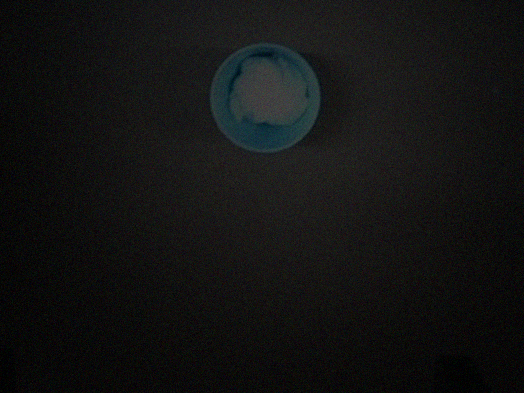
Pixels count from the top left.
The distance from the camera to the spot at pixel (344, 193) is 23 in.
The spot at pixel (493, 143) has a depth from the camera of 23 in.
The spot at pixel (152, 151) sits 23 in from the camera.
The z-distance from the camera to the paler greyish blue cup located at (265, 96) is 21 in.
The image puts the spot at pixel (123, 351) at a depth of 25 in.
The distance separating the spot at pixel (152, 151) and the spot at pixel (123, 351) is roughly 7 in.
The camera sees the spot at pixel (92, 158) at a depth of 24 in.
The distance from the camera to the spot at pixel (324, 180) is 23 in.
